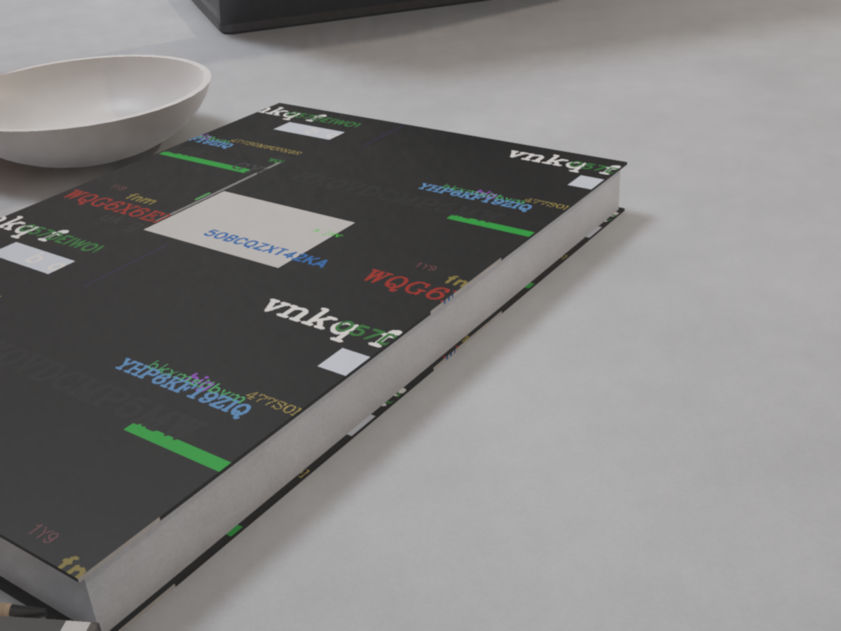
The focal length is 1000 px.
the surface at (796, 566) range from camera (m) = 0.20
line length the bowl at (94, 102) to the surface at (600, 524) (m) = 0.36
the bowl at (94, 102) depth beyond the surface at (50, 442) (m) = 0.26
